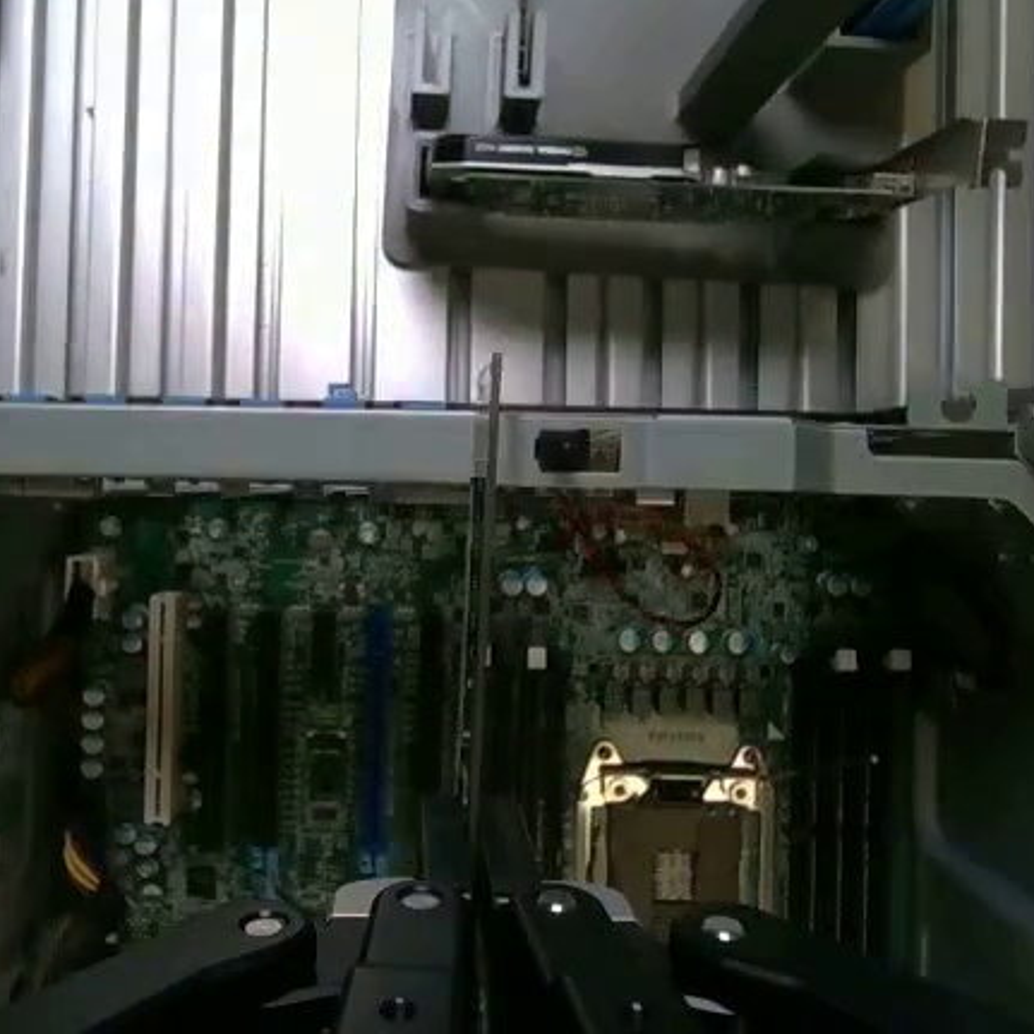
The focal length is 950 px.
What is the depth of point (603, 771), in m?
0.36
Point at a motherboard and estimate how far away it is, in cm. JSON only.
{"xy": [279, 680], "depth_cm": 36.4}
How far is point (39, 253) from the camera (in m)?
0.39
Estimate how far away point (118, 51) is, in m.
0.39
